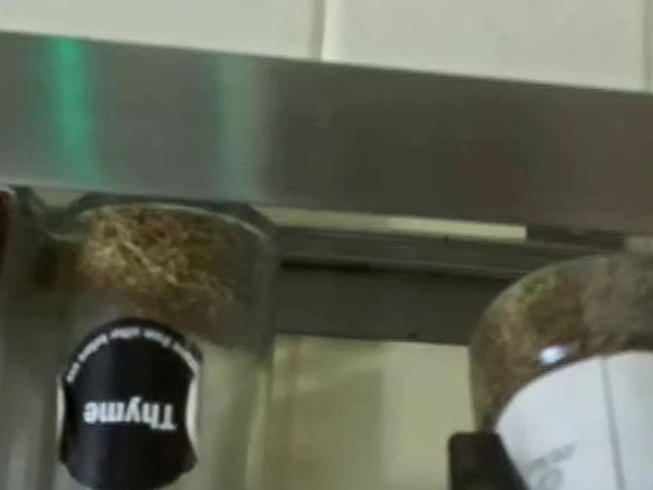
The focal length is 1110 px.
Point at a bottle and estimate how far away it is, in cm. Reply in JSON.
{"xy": [153, 283], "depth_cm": 20.2}
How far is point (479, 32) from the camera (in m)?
0.274
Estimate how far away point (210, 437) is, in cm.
19.8
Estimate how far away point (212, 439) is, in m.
0.199
